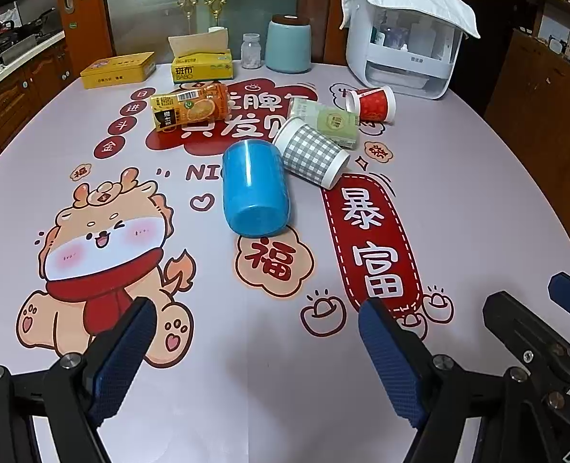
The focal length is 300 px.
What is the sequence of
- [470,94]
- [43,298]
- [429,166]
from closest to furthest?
[43,298]
[429,166]
[470,94]

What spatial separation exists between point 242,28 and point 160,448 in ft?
2.85

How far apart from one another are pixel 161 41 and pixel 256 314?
0.78 m

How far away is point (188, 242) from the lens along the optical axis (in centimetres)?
30.9

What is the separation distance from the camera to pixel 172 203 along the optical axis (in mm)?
343

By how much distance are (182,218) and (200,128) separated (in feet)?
0.65

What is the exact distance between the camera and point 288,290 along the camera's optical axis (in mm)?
286

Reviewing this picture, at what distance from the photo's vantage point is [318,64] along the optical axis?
705 millimetres

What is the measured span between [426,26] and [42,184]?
0.84 m

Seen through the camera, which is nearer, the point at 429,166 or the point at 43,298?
the point at 43,298

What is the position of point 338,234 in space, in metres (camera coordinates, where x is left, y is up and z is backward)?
(-0.062, -0.004, -0.338)

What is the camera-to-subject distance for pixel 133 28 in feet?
1.92

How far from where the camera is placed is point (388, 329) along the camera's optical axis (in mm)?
95

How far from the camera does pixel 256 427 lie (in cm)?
20.1

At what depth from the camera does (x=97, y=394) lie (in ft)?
0.20

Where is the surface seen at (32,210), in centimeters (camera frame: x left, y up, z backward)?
(36.2, 2.9, -30.9)

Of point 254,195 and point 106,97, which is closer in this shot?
point 254,195

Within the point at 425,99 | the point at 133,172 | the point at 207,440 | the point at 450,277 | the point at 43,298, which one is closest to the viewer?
the point at 207,440

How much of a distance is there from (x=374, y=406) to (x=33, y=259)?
409 millimetres

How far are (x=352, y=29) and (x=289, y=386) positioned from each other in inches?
28.65

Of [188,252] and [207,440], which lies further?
[188,252]

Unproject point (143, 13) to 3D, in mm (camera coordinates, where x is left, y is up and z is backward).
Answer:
(365, 592, -562)

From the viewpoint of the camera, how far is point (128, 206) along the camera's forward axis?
1.089ft
